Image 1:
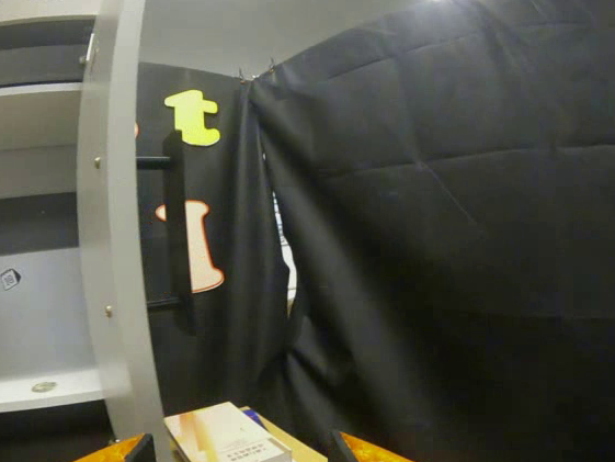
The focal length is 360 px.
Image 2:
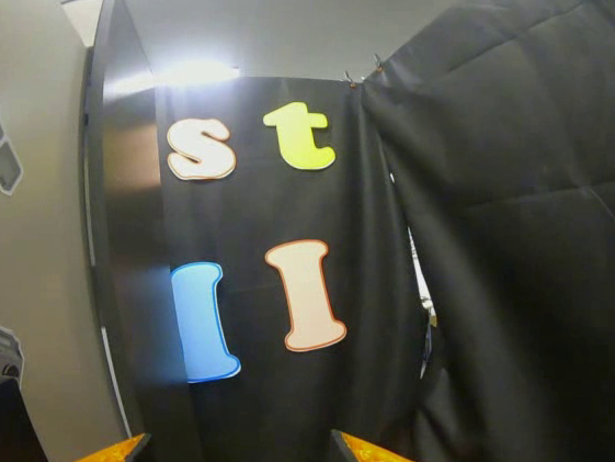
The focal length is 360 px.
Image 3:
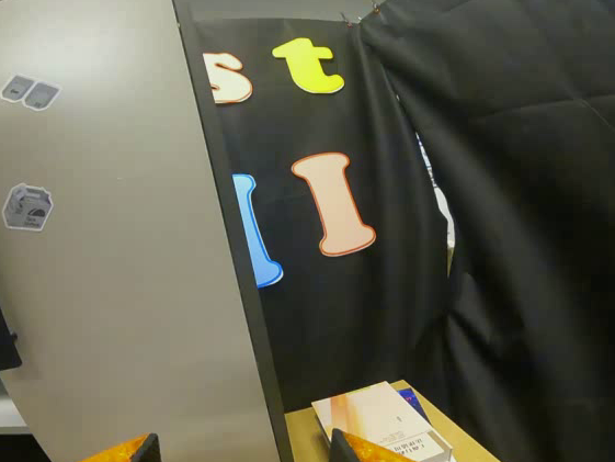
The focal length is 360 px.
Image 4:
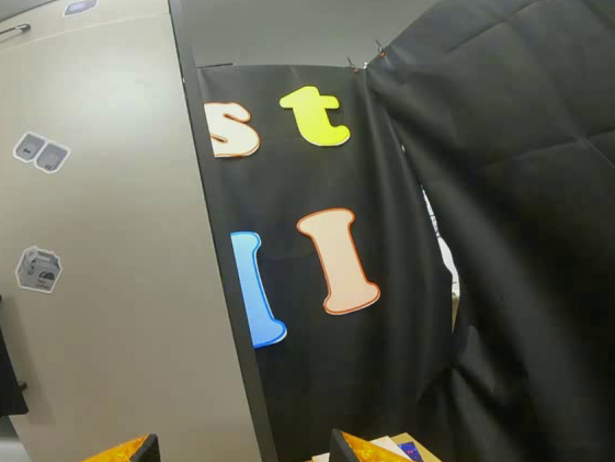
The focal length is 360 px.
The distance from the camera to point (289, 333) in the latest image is 81 centimetres.
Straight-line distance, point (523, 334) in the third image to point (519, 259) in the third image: 20 centimetres.
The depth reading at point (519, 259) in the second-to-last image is 70 centimetres.
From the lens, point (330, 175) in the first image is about 96 centimetres away.
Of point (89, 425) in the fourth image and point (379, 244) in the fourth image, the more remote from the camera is point (379, 244) in the fourth image.
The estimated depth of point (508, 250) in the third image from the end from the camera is 59 centimetres.
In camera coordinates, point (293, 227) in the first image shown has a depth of 110 centimetres.
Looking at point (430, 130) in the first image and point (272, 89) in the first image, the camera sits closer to point (430, 130) in the first image.
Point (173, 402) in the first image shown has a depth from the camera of 80 centimetres.
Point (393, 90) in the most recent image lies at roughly 103 centimetres from the camera.
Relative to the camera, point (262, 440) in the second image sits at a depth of 71 centimetres.
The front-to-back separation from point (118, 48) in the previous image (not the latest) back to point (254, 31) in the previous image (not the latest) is 70 centimetres.
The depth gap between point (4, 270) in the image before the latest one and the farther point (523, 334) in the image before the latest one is 47 centimetres.
